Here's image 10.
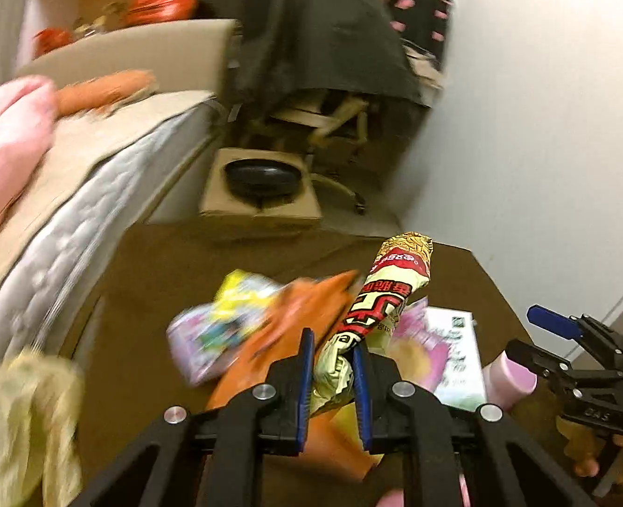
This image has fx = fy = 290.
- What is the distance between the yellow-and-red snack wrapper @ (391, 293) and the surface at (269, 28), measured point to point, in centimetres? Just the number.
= 99.4
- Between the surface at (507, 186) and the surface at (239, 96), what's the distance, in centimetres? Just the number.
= 92.1
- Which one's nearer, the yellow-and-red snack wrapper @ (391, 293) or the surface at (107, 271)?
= yellow-and-red snack wrapper @ (391, 293)
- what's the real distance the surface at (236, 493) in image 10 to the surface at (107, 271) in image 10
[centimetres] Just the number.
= 28.5
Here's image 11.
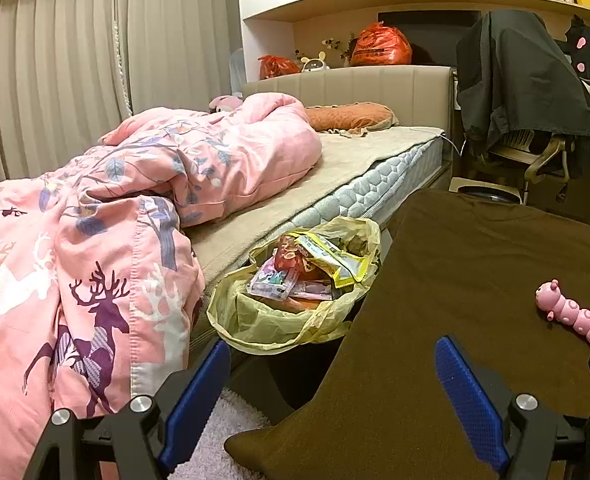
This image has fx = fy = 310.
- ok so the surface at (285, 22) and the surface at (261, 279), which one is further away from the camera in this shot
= surface at (285, 22)
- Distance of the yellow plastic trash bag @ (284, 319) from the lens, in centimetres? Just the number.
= 34.4
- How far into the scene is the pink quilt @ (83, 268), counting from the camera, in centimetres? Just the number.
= 32.8
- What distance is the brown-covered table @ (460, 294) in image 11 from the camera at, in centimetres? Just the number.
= 32.9
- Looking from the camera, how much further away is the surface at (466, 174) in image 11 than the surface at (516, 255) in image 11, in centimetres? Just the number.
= 124.9
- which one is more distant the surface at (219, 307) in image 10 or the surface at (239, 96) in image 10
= surface at (239, 96) in image 10
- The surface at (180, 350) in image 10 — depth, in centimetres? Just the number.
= 19.4
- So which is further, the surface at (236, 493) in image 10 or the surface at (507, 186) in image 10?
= surface at (507, 186) in image 10
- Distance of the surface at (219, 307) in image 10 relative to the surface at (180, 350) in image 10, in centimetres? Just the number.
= 4.6
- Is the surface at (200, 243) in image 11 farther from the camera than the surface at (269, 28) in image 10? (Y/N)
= N.
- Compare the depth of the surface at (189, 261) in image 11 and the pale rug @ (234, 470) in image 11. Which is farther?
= surface at (189, 261) in image 11
